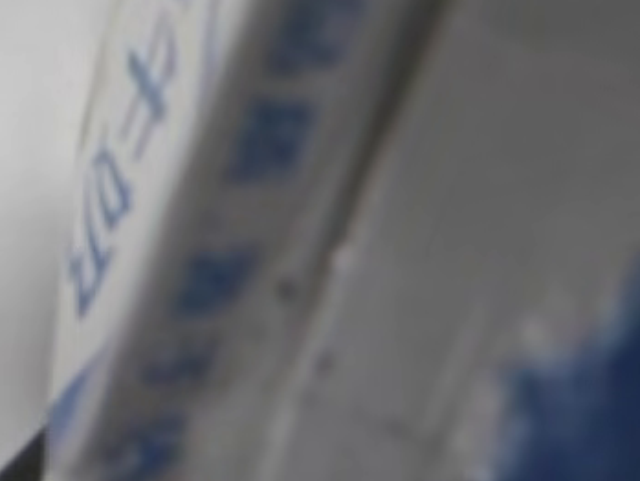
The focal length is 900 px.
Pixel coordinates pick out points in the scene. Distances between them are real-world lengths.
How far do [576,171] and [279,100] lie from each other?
52 millimetres

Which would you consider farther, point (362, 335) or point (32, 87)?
point (362, 335)

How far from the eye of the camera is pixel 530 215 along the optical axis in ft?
0.524

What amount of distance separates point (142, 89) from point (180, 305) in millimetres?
39

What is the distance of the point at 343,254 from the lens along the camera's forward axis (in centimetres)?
15.7

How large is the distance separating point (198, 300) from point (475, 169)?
5.2cm

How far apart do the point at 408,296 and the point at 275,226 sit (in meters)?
0.027

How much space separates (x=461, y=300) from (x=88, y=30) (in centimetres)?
7.9

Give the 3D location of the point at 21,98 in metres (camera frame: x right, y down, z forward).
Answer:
(-0.047, -0.023, 0.139)

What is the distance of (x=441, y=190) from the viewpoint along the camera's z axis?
156 mm

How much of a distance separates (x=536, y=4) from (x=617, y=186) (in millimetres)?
35

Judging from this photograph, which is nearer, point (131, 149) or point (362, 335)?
point (131, 149)

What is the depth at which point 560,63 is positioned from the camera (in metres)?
0.151

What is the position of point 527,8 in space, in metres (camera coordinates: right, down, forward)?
(0.033, -0.037, 0.147)

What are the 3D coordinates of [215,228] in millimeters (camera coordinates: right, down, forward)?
(-18, -2, 151)

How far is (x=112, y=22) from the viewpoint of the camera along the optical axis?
5.37 inches

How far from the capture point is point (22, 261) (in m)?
0.148

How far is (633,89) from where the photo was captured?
0.154 meters

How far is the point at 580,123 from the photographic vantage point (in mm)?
155

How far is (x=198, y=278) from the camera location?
15.4cm
